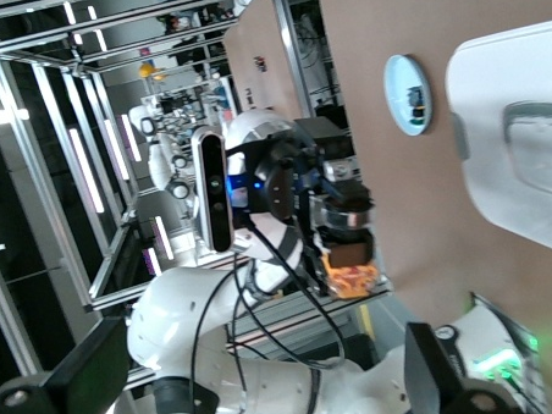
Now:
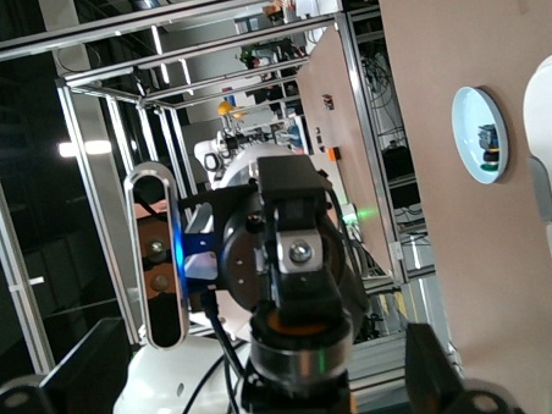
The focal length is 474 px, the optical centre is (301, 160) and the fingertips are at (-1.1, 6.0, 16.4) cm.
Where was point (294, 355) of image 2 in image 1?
[348, 216]
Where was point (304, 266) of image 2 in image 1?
[343, 177]
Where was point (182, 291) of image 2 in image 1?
[231, 213]
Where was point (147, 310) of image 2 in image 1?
[206, 229]
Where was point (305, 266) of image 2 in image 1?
[344, 177]
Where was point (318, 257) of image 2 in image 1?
[349, 172]
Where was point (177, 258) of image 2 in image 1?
[228, 191]
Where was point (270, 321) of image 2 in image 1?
[331, 206]
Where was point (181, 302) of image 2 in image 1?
[231, 221]
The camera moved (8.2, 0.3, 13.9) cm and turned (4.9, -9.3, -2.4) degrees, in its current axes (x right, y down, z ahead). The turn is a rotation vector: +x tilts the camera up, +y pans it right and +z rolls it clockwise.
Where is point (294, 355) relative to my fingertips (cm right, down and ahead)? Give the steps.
Same point in image 1: (348, 216)
Lens distortion: small
Without the rotation = (348, 216) rotated by (-4.9, 9.3, 2.4) degrees = (426, 264)
Disparity in x = 426 - 294 = 132 px
Pixels from centre = 426 - 301 = 125 px
Depth = (focal length × move right - pixels from centre × move ahead) / disparity = (474 × 8.2 - 125 × 13.9) / 132 = (3886.8 - 1737.5) / 132 = 2149.3 / 132 = 16.3 cm
Right of the camera = (x - centre x) × depth / focal length = (294 - 301) × 16.3 / 474 = -0.2 cm
Down from the camera = (y - centre y) × depth / focal length = (355 - 160) × 16.3 / 474 = 6.7 cm
From the fingertips = (right, down, depth) - fingertips = (-0.2, 6.7, 16.3) - (-1.1, 6.0, 16.4) = (0.9, 0.7, -0.1) cm
Would the fingertips close on that exact spot? yes
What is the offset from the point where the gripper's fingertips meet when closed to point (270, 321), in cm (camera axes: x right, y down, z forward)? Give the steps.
Same point in image 1: (331, 206)
Lens distortion: small
Without the rotation = (331, 206) rotated by (-4.9, 9.3, 2.4) degrees = (408, 252)
Disparity in x = 408 - 270 = 138 px
Pixels from centre = 408 - 301 = 107 px
Depth = (focal length × move right - pixels from centre × move ahead) / disparity = (474 × 8.2 - 107 × 13.9) / 138 = (3886.8 - 1487.3) / 138 = 2399.5 / 138 = 17.4 cm
Right of the camera = (x - centre x) × depth / focal length = (270 - 301) × 17.4 / 474 = -1.1 cm
Down from the camera = (y - centre y) × depth / focal length = (321 - 160) × 17.4 / 474 = 5.9 cm
From the fingertips = (right, down, depth) - fingertips = (-1.1, 5.9, 17.4) - (-1.1, 6.0, 16.4) = (0.0, -0.1, 1.0) cm
Would the fingertips close on that exact spot? maybe
